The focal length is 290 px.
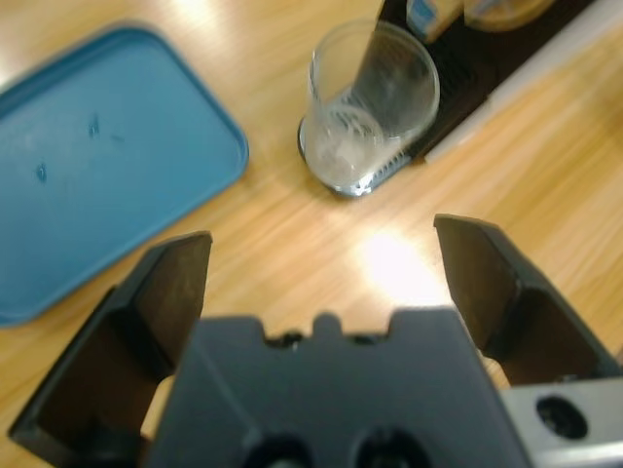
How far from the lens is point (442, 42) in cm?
15.7

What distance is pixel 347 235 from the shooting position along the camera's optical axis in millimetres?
253

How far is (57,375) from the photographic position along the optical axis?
0.182 feet

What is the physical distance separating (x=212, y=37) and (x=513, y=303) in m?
0.310

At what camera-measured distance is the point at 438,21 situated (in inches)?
4.84

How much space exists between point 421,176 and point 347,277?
0.392 feet

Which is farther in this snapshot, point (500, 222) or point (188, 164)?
point (500, 222)

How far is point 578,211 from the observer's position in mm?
295

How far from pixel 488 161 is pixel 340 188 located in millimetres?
163

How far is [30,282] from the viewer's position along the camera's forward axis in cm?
20.9

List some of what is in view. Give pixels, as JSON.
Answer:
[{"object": "glass", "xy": [373, 108]}]

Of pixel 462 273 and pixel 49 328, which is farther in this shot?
pixel 49 328

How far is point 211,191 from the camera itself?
232mm

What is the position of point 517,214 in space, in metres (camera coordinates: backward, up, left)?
(-0.282, 0.038, -0.195)

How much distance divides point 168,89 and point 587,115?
431mm

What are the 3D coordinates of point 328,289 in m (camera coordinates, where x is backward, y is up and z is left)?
(-0.245, -0.031, -0.009)

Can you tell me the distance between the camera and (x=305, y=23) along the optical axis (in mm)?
272
